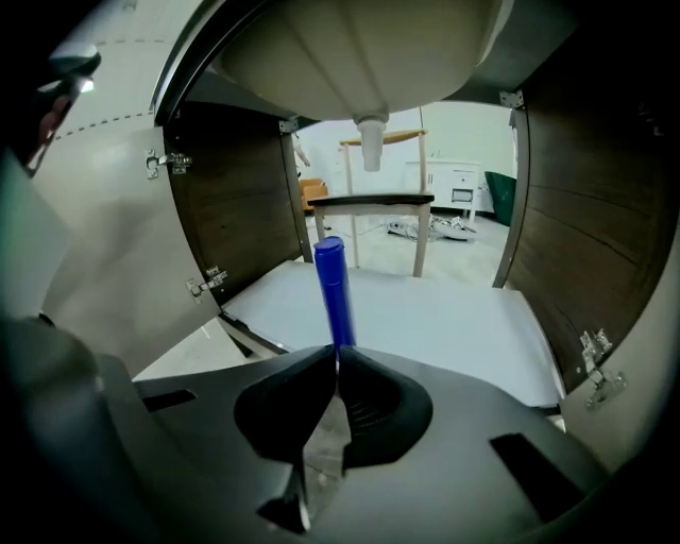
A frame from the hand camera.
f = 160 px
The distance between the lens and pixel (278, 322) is 12.0 in.
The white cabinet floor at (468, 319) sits 9.8 in from the camera.
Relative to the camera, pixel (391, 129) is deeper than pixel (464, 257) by 44.1 in.
